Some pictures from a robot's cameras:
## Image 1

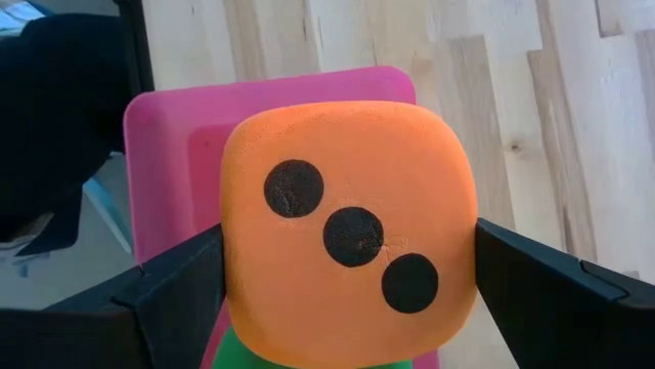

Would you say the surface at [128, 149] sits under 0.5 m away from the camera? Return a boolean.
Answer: True
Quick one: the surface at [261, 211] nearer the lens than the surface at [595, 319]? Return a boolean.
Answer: False
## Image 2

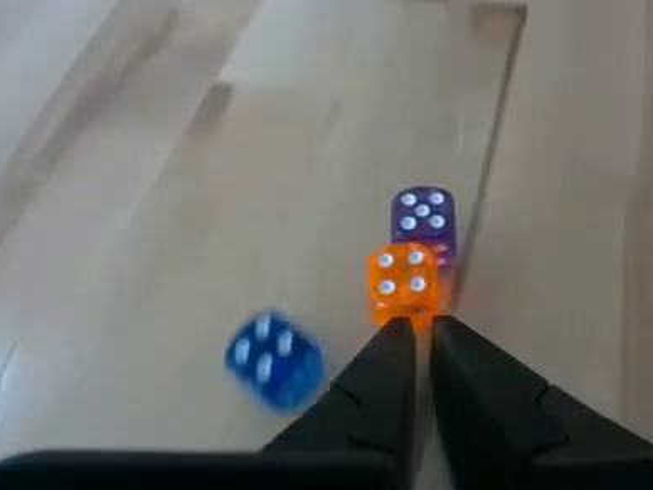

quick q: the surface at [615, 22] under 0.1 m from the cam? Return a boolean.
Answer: False
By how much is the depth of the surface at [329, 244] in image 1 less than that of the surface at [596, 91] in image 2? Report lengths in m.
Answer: 0.044 m.
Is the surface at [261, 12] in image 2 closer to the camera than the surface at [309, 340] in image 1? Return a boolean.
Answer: False
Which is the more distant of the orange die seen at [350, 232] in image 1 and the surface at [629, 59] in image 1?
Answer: The surface at [629, 59] in image 1.
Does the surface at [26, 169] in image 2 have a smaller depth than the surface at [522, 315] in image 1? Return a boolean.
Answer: False
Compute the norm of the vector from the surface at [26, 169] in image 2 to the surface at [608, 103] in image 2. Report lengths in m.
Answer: 0.163 m.
